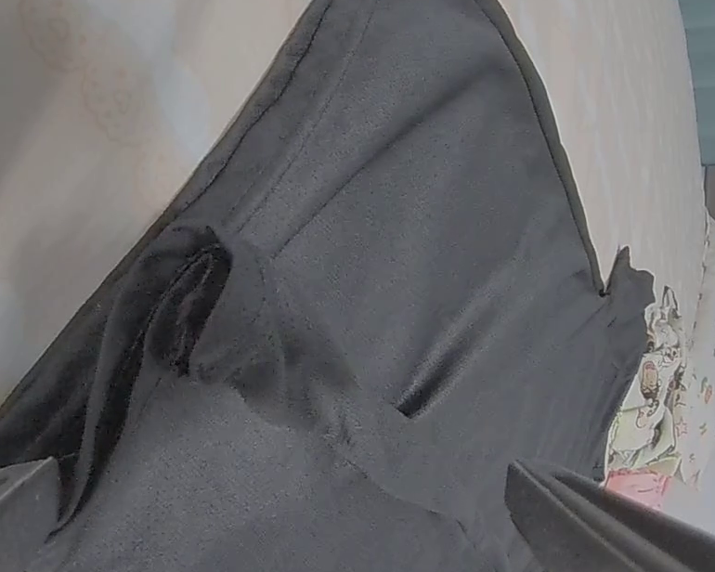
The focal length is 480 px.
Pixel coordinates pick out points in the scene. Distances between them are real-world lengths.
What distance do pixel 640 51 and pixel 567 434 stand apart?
1.570 feet

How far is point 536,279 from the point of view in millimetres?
305

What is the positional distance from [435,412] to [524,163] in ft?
0.51

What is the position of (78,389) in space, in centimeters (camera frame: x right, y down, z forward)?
(-6.9, 2.8, 10.8)

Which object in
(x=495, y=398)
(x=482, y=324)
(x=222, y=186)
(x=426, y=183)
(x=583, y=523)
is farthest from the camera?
(x=495, y=398)

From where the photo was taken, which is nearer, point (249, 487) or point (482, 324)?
point (249, 487)

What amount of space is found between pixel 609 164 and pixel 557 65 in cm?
16.1

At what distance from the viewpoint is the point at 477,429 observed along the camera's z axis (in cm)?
28.0

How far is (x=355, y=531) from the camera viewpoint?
7.92 inches

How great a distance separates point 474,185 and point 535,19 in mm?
147

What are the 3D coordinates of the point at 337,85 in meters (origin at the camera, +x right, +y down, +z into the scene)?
(-0.006, -0.069, 0.157)

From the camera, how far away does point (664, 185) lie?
0.72m

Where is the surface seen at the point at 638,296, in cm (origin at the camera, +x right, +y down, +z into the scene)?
(31.3, 1.6, 50.7)

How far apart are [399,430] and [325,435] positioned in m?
0.05

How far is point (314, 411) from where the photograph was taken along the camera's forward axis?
167 millimetres

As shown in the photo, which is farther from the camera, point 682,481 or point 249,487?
point 682,481

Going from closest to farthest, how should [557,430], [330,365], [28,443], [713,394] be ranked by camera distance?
[28,443] → [330,365] → [557,430] → [713,394]

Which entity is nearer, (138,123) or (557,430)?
(138,123)

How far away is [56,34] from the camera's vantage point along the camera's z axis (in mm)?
93

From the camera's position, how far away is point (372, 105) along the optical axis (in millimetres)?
171

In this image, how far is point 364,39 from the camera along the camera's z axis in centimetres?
16.7

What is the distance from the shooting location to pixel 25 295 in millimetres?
100

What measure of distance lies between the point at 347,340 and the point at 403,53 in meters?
0.12
